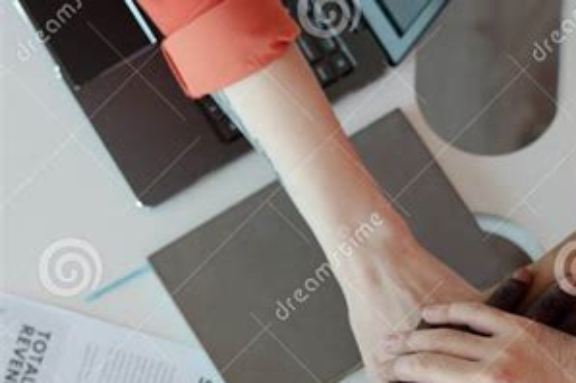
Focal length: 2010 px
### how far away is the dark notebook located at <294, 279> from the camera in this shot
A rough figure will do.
Its depth is about 1.4 metres.

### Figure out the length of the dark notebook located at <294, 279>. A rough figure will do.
I make the dark notebook located at <294, 279> about 0.2 metres.

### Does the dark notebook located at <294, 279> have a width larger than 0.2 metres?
no

